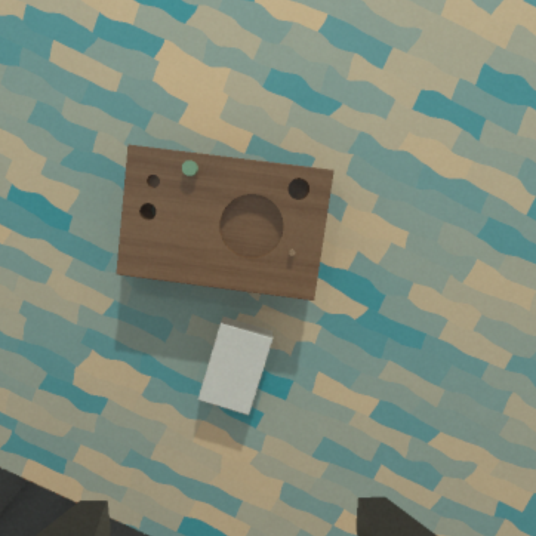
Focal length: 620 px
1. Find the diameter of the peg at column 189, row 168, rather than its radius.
10 mm
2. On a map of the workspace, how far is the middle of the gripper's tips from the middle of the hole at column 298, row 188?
71 mm
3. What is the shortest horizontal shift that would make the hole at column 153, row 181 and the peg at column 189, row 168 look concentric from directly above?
28 mm
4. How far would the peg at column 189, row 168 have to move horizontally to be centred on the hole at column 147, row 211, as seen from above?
43 mm
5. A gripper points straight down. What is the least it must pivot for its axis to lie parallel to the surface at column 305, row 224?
90 degrees
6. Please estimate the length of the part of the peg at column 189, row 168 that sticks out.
9 mm
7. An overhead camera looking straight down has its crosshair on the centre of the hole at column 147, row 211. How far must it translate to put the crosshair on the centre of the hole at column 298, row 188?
108 mm
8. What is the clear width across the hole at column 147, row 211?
12 mm
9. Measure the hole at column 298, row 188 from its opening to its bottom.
24 mm
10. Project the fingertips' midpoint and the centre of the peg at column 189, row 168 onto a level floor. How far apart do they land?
93 mm
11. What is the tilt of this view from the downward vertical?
7 degrees
